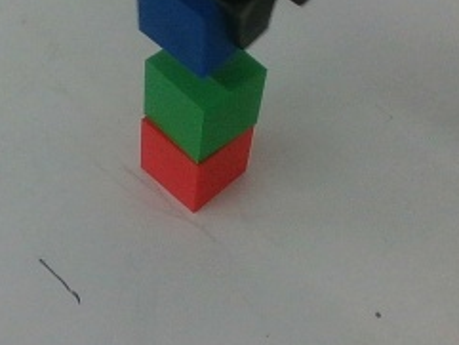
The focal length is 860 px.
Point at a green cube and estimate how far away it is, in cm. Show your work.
Position in the image: (204, 109)
Endpoints: (145, 106), (259, 106)
Apparent size = 259 − 145 = 114 px
True size ≈ 6.7 cm
Depth = focal length × true size ÷ apparent size = 860 × 6.7 ÷ 114 = 50.5 cm
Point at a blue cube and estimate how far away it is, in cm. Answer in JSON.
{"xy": [183, 23], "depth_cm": 41.4}
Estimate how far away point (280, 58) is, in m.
0.631
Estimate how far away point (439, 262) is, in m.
0.537
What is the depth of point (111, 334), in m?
0.496
